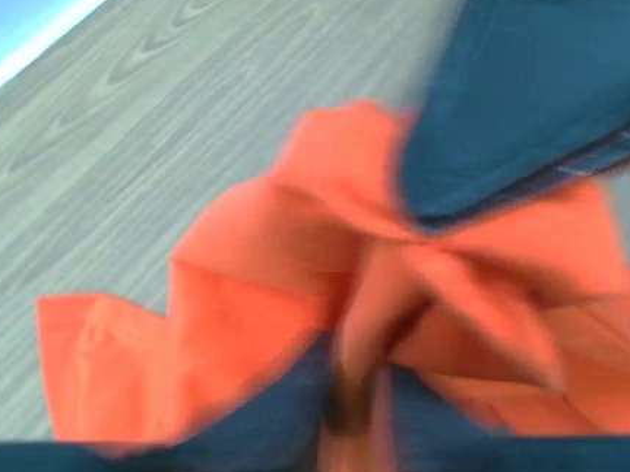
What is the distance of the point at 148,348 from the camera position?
1.127ft

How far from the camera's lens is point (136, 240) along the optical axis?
1.253 feet

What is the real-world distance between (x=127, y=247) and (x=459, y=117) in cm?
33.0

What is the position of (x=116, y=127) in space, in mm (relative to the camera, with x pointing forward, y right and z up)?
(422, -137, 75)

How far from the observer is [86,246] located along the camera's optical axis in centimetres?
38.6

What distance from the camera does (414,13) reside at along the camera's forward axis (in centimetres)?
42.2

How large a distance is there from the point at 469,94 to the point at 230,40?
0.386m

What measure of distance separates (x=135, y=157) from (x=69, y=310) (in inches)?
4.51

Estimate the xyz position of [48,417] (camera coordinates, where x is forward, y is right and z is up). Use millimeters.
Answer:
(343, -154, -106)

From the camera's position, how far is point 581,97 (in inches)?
2.90

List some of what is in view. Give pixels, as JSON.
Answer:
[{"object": "bunched orange t-shirt", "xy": [224, 307]}]

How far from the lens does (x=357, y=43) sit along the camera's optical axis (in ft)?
1.374

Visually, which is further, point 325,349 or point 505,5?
point 325,349

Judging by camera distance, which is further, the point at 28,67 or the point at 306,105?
the point at 28,67

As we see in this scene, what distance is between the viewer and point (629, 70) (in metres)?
0.071

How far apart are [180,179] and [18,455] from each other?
0.370 m

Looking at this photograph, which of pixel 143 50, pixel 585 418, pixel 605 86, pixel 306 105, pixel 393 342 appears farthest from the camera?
pixel 143 50

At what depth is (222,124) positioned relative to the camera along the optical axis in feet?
1.339
